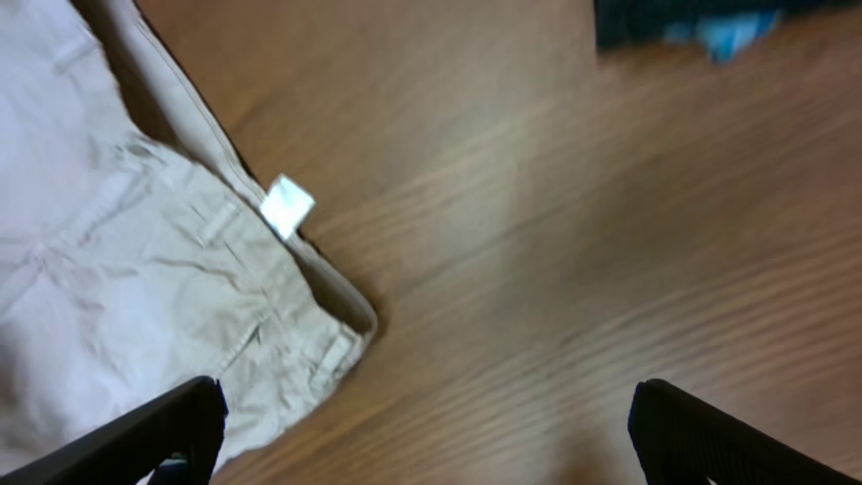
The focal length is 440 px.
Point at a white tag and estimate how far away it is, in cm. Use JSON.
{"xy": [288, 202], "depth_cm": 37.3}
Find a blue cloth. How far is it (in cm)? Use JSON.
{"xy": [729, 33], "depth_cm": 24.9}
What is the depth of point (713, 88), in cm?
28.3
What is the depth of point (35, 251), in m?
0.434
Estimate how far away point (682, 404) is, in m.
0.077
